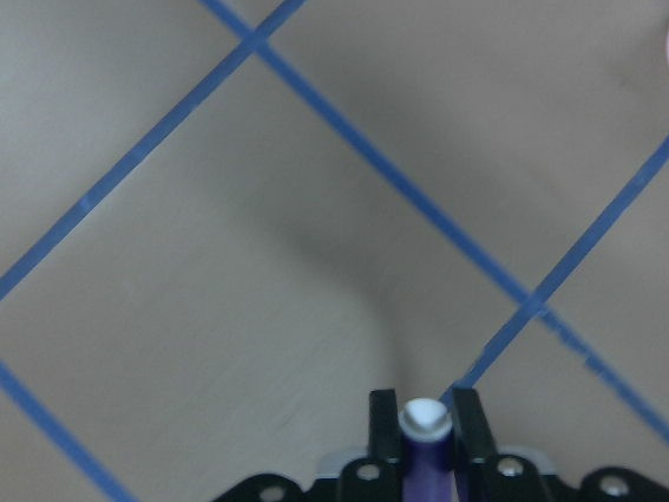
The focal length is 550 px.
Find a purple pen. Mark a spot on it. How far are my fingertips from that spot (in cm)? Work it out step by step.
Where the fingertips would meet: pixel (423, 424), depth: about 16.0 cm
Purple pen: pixel (422, 419), depth: about 13.8 cm
Ahead = object depth - fingertip depth = 13.8 - 16.0 = -2.2 cm
Right of the fingertips: about -0.2 cm
Down from the fingertips: about -0.9 cm
Straight-line distance = sqrt(ahead^2 + right^2 + down^2) = sqrt((-2.2)^2 + (-0.2)^2 + (-0.9)^2) = 2.4 cm
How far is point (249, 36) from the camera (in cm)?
34.7
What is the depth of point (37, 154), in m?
0.331
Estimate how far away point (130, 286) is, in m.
0.325
